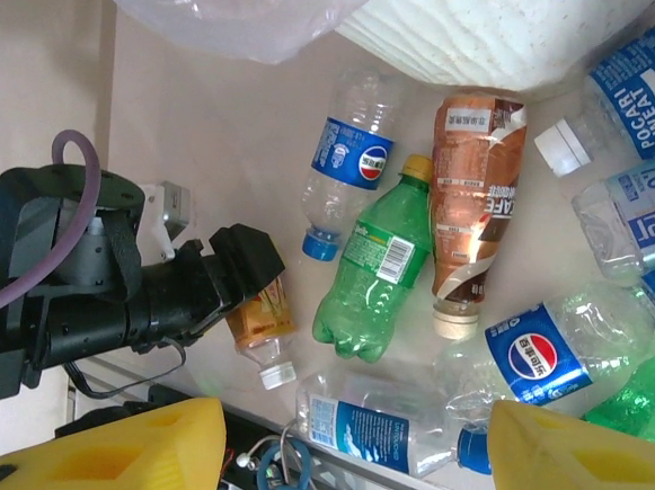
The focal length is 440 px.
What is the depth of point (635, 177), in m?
0.232
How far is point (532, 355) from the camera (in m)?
0.257
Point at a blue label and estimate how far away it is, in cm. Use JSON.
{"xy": [375, 427], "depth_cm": 31.7}
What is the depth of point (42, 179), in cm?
23.3
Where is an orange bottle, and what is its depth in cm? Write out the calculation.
Position in the image: (260, 320)
Opposite edges: (236, 346), (295, 327)
Apparent size = sqrt((295 - 236)**2 + (346 - 327)**2) = 62 px
Real size ~ 5.6 cm
Distance from the camera = focal length * real size / apparent size = 440 * 5.6 / 62 = 39.7 cm
